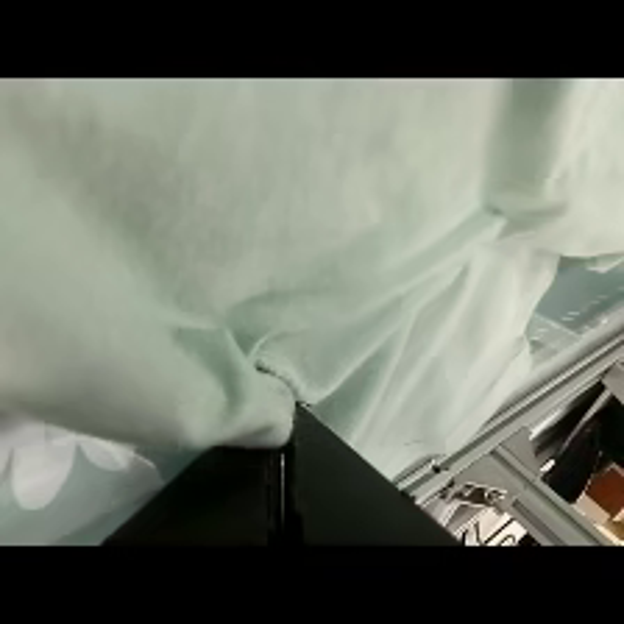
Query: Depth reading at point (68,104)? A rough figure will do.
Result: 4 inches.
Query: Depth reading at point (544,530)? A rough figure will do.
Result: 15 inches.
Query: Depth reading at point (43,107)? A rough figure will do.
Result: 4 inches.
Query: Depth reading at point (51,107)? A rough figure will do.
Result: 4 inches.
